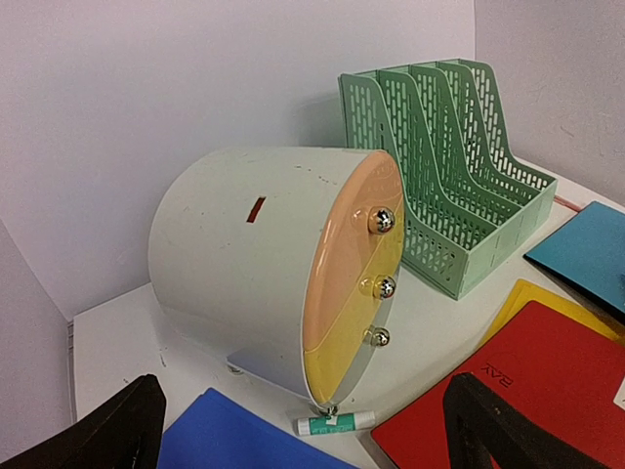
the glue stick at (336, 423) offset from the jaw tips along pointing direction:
12.7 centimeters.
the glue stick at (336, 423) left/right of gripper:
Right.
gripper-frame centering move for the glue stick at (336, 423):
3.4 centimeters right / 22.5 centimeters down.
